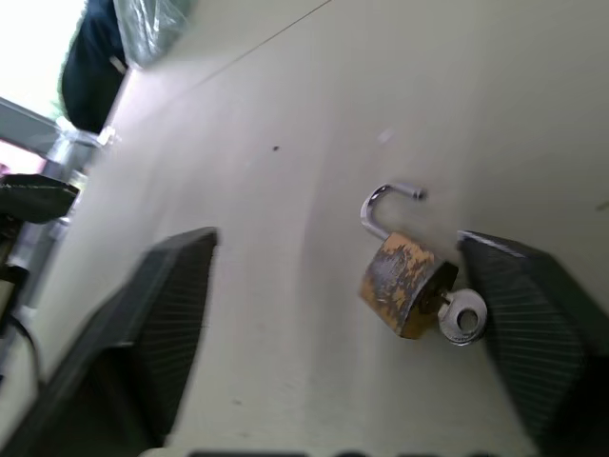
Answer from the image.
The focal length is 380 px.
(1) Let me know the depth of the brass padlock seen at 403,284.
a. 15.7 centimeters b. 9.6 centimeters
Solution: b. 9.6 centimeters
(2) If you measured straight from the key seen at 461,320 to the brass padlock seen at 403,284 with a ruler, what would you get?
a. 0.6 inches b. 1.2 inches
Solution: a. 0.6 inches
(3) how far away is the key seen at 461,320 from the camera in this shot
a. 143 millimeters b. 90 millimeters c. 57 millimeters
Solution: b. 90 millimeters
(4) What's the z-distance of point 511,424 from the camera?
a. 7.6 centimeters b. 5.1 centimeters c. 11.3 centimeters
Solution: a. 7.6 centimeters
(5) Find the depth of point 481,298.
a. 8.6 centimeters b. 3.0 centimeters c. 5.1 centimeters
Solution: a. 8.6 centimeters
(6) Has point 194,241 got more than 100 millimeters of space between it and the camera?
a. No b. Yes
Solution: a. No
